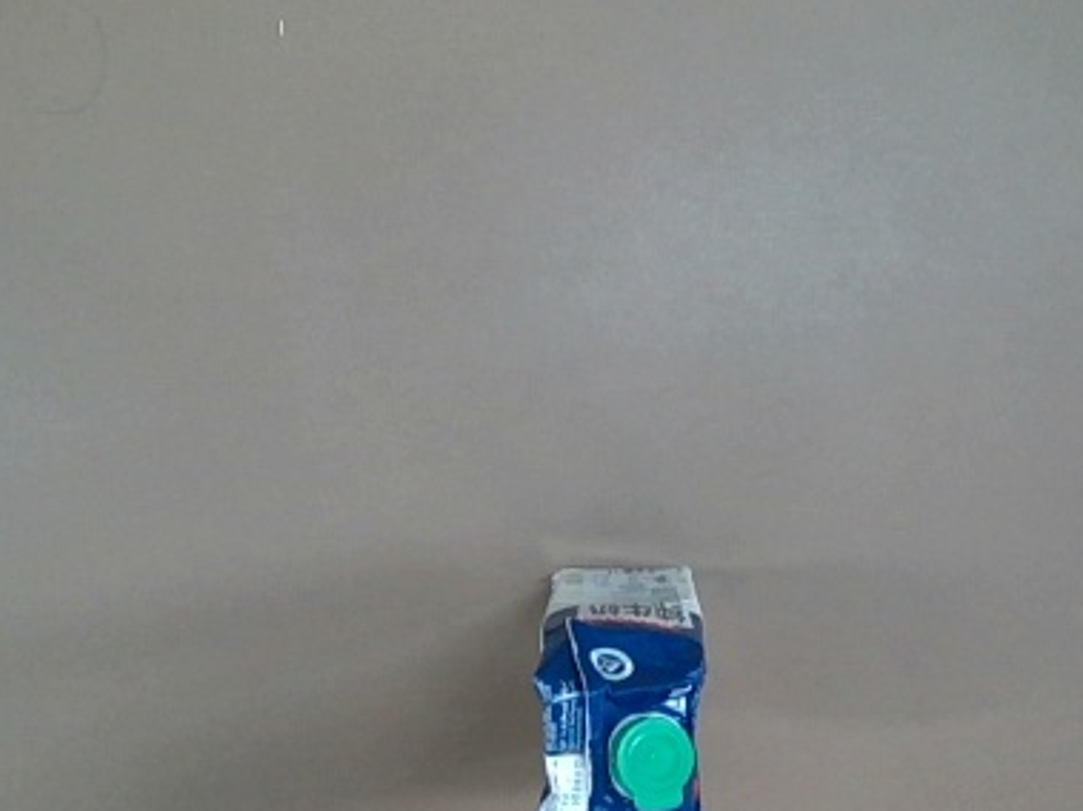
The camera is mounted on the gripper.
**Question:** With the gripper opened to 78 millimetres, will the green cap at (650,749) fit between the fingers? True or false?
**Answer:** true

